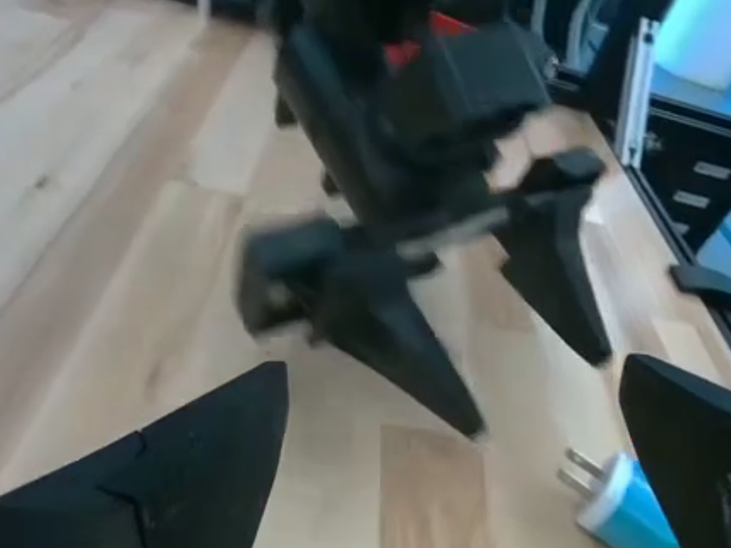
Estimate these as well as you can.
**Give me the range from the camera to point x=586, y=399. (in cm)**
Roughly 27.8 cm.

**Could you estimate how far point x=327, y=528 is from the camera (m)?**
Point x=327, y=528 sits about 0.203 m away.

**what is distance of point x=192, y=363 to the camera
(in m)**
Approximately 0.244 m.

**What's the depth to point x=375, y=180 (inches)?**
8.8 in, roughly.

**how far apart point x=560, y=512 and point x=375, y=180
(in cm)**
My estimate is 15.8 cm.

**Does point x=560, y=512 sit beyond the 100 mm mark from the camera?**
Yes.

